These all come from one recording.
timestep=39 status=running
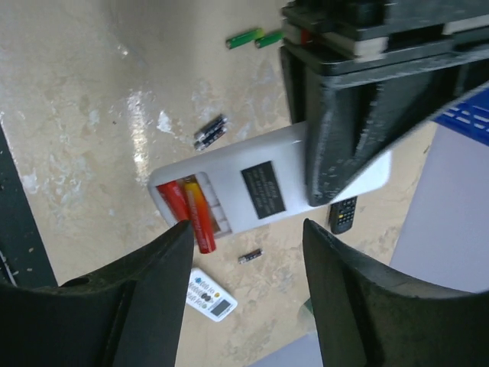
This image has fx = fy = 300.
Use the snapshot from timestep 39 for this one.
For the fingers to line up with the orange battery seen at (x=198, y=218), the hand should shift 0.03 meters left.
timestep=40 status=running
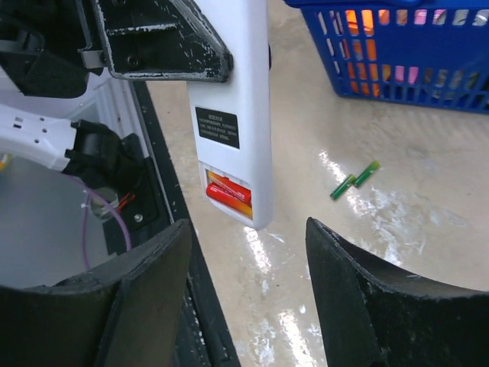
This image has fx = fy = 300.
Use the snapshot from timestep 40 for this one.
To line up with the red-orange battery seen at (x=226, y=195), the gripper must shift left.
